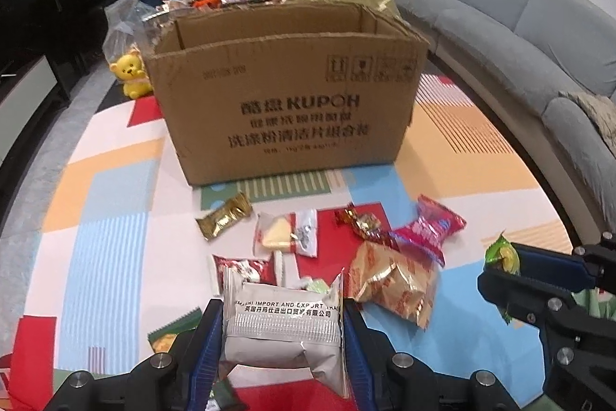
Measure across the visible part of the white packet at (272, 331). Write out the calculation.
True span ≈ 4.4 cm
Edges: (223, 329), (343, 335)
Span in the image = √((343 - 223)² + (335 - 329)²) = 120 px
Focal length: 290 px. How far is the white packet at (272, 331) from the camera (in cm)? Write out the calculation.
Distance = focal length · true span / span in the image = 290 · 4.4 / 120 = 10.6 cm
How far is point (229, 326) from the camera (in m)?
0.10
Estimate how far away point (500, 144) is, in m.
0.34
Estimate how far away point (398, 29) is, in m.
0.22
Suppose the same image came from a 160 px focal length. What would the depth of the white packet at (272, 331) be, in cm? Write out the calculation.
Distance = focal length · true span / span in the image = 160 · 4.4 / 120 = 5.9 cm
